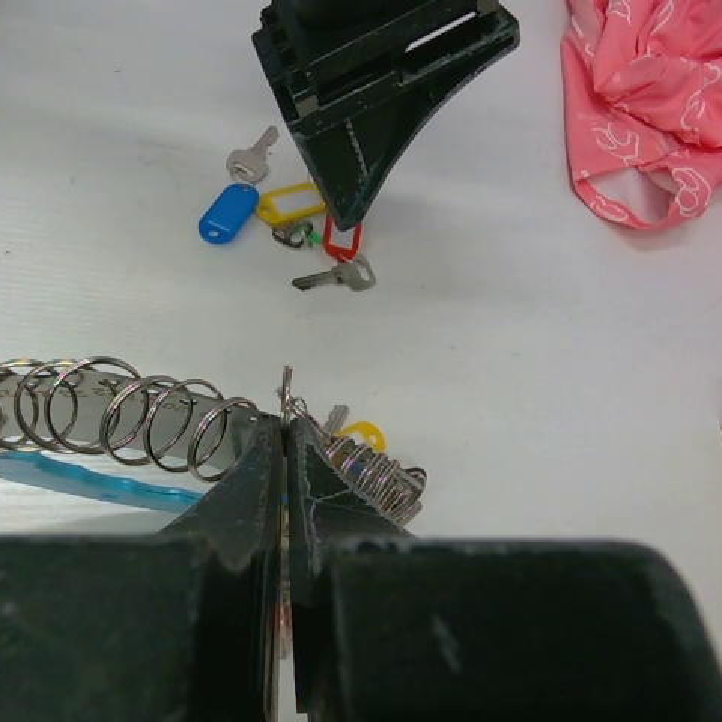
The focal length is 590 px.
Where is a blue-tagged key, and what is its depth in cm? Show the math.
Location: (232, 209)
Endpoints: (214, 201), (242, 224)
Apparent size = sqrt((242 - 214)**2 + (224 - 201)**2) = 36 px
Actual size ~ 2.1 cm
Distance = focal length * actual size / apparent size = 590 * 2.1 / 36 = 34.4 cm
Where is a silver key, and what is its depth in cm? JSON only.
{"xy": [245, 166], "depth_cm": 35.9}
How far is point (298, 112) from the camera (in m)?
0.235
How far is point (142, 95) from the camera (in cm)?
36.1
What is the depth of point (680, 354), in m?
0.403
